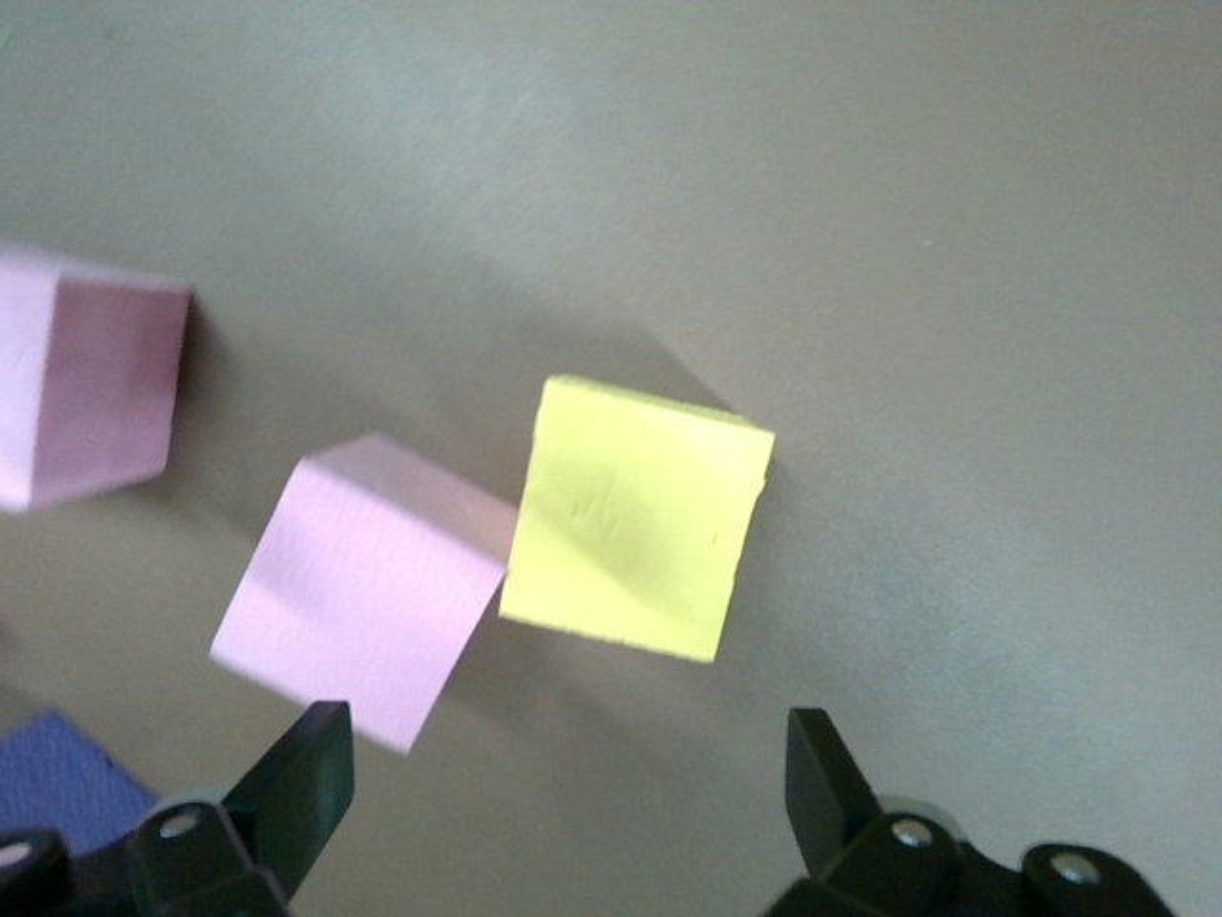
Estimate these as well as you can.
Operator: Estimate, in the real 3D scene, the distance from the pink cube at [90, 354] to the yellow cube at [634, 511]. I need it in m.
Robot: approximately 0.157 m
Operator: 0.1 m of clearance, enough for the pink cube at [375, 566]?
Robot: yes
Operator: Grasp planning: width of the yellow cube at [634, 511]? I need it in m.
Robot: approximately 0.058 m
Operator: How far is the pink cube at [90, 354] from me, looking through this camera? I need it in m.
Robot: approximately 0.203 m
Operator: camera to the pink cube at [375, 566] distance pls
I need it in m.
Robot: approximately 0.192 m
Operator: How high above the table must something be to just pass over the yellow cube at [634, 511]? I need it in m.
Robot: approximately 0.060 m
